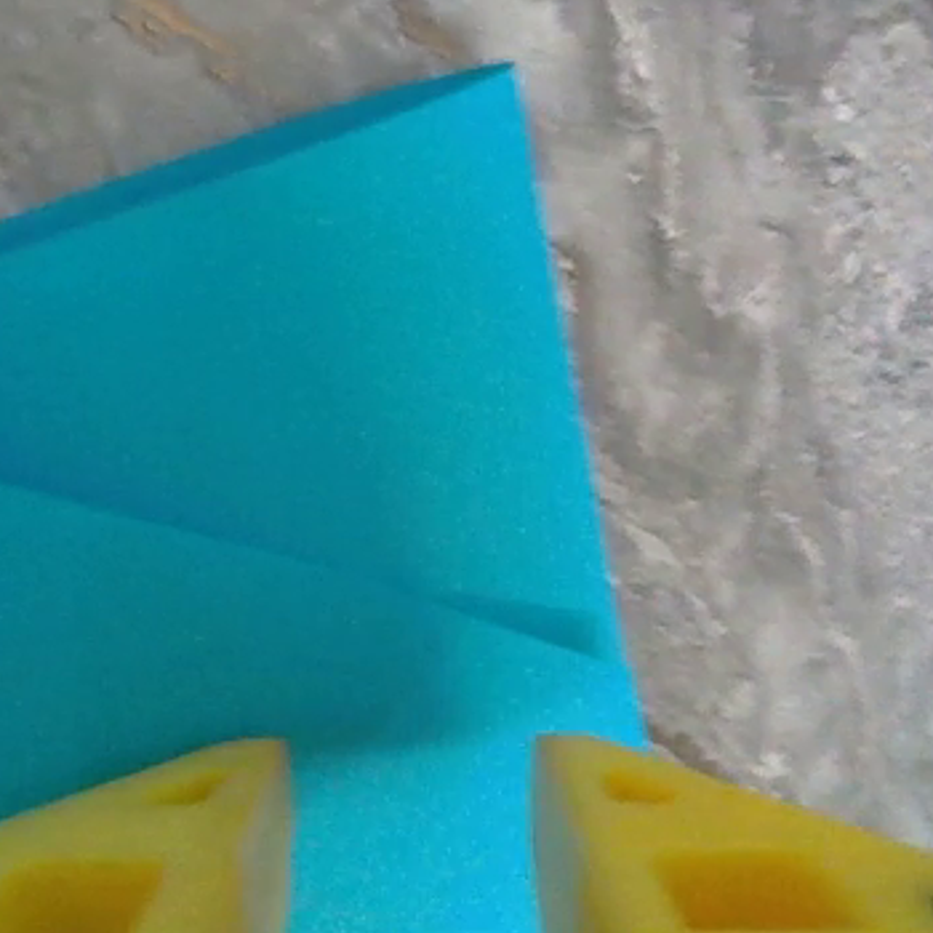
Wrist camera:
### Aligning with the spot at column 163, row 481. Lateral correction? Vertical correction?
Shift it 1.7 centimeters left and 3.5 centimeters up.

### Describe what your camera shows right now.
My two yellow gripper fingers are open over a creased, bright blue sheet lying on a mottled grey, stone-like surface.

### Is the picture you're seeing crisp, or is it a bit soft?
It is a bit soft and grainy, without much fine detail.

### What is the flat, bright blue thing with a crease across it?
It looks like a folded sheet of blue paper or thin craft foam.

